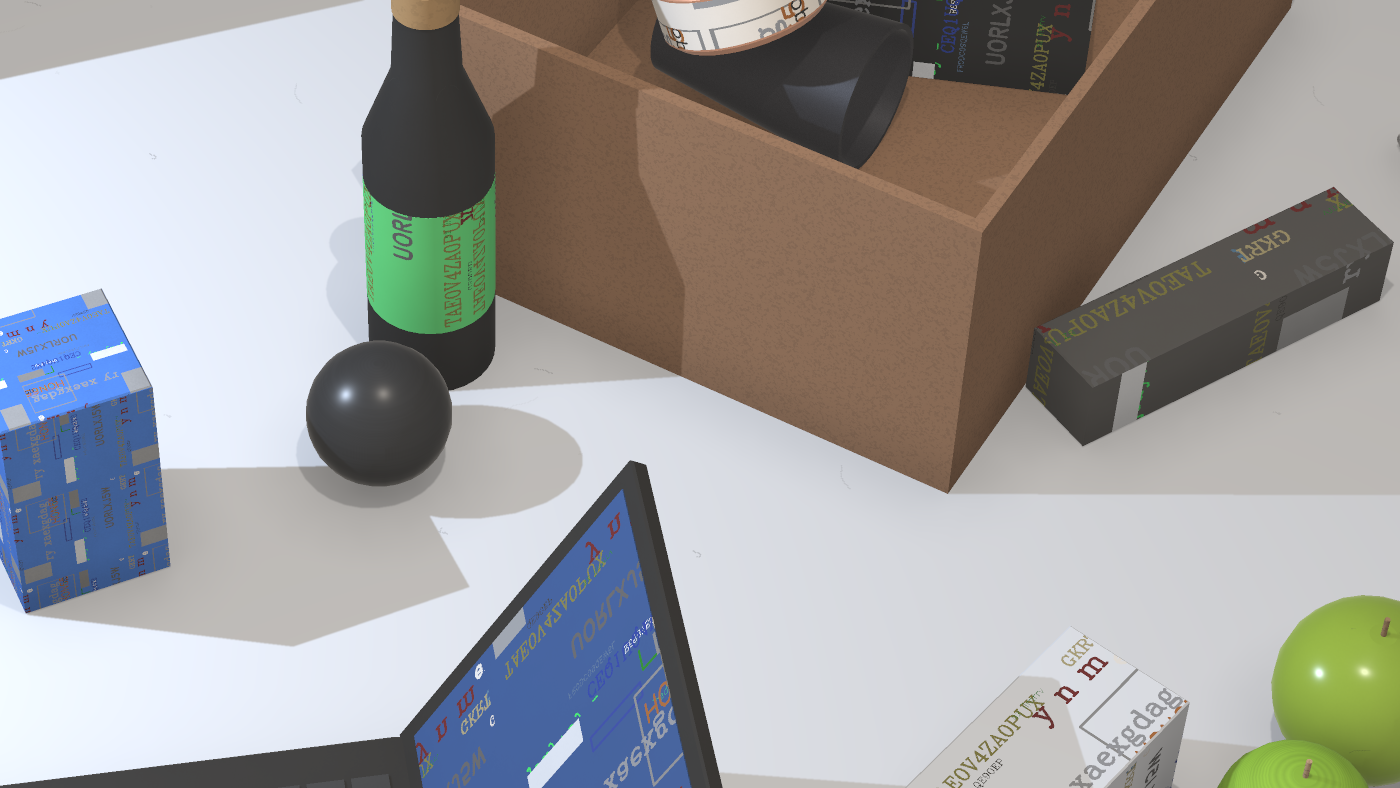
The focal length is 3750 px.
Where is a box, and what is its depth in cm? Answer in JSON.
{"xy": [1207, 315], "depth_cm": 176.3}
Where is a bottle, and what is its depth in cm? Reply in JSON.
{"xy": [430, 198], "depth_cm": 167.4}
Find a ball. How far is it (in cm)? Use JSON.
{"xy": [379, 413], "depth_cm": 167.8}
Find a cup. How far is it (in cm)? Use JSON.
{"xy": [809, 80], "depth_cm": 182.8}
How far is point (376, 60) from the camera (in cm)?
192.3
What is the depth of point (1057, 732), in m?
1.557
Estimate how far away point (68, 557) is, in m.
1.653
